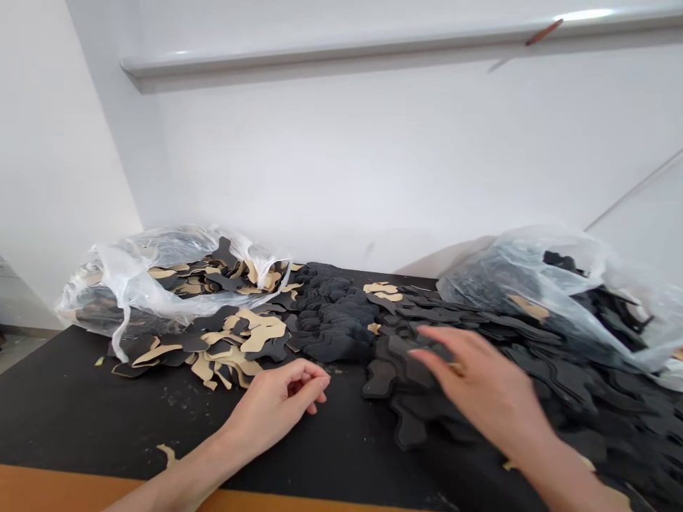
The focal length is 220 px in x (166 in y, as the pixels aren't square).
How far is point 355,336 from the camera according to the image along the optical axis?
15.17 inches

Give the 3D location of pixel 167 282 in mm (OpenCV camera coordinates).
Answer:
(-285, 57, 318)

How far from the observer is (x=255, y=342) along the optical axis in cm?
33.2

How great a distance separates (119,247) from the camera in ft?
1.02

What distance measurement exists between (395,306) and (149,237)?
53.4 cm

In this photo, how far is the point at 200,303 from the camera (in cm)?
33.6

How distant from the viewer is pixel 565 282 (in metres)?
0.51

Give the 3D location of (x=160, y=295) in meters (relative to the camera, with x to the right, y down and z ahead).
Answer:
(-0.263, 0.077, 0.278)

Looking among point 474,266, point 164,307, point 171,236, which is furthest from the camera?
point 474,266

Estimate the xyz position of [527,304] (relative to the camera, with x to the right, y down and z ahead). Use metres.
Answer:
(0.336, 0.121, 0.495)

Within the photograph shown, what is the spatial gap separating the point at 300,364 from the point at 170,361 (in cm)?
20.2

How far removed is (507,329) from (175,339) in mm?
549

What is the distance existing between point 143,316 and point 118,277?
8.9 cm

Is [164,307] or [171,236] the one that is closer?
[164,307]

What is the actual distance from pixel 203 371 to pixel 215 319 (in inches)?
4.37

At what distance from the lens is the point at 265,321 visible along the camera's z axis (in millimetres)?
386

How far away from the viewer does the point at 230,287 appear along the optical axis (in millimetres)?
410

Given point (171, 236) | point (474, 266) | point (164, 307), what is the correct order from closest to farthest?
1. point (164, 307)
2. point (171, 236)
3. point (474, 266)

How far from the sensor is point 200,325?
0.33m

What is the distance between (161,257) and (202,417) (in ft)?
0.99

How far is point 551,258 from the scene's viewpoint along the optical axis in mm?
582

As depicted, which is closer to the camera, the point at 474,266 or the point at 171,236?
the point at 171,236
